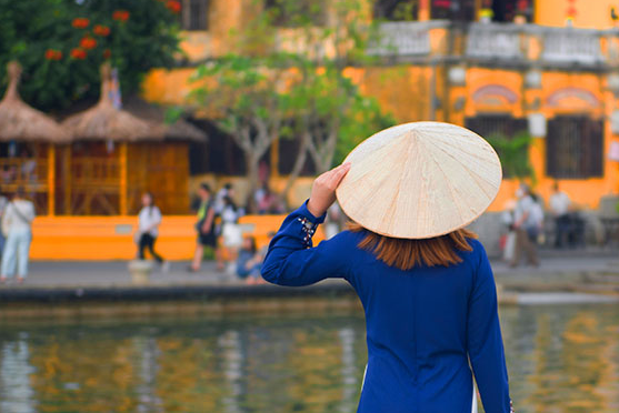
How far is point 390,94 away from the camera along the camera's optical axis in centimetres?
3823

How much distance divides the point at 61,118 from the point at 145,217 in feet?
24.3

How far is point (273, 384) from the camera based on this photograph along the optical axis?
20.3m

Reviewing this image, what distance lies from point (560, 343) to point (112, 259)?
13817mm

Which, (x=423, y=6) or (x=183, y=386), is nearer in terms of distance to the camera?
(x=183, y=386)

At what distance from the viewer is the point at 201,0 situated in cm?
4268

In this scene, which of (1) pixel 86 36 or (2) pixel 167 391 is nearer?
(2) pixel 167 391

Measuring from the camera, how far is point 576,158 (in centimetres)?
3949

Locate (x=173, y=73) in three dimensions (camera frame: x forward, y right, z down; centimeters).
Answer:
(4275, -350, -344)

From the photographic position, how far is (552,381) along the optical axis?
2031cm

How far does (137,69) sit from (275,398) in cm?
1988

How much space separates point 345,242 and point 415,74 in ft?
107

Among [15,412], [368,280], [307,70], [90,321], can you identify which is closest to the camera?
[368,280]

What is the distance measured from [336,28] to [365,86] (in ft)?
6.37

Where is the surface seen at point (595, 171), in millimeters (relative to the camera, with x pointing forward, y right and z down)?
(39769, 7089, -888)

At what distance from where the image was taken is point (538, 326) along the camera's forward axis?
26.2 m

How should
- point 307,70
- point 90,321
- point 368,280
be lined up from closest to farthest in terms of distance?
point 368,280
point 90,321
point 307,70

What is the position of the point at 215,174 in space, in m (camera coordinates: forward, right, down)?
(41.76, -2.40, -0.80)

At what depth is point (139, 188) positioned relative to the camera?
37.3m

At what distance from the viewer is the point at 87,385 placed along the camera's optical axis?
2017cm

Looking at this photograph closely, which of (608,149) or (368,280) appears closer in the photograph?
(368,280)

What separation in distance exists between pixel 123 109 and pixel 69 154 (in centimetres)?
213

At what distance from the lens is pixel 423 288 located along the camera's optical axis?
5551mm
